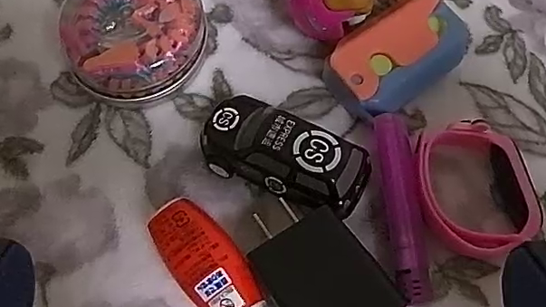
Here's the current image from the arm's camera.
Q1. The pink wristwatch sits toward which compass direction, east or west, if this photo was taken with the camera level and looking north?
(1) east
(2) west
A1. 1

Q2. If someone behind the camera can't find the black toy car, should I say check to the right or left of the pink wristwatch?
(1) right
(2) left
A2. 2

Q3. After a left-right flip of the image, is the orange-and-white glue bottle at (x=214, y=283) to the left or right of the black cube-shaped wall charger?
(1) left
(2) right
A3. 2

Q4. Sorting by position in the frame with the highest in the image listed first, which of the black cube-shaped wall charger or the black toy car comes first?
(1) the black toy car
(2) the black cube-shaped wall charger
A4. 1

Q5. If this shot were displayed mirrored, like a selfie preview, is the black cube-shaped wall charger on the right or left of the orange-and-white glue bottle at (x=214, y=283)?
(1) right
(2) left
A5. 2

